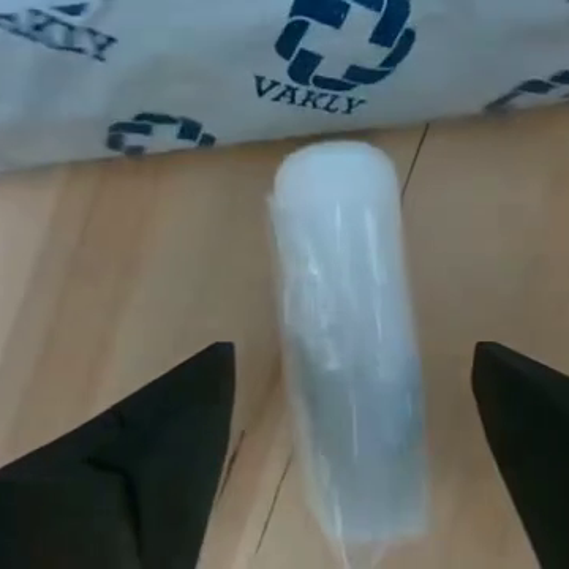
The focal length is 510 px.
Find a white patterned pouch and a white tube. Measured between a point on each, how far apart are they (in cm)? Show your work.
White patterned pouch: pixel (288, 64), depth ≈ 9.2 cm
White tube: pixel (346, 316), depth ≈ 10.8 cm
Gap across the image ≈ 4.8 cm
Depth gap = 10.8 - 9.2 = 1.6 cm
Straight-line distance = √(gap across the image² + depth gap²) = √(4.8² + 1.6²) = 5.1 cm
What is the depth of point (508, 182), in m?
0.126
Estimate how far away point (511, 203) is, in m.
0.125
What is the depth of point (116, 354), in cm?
12.8
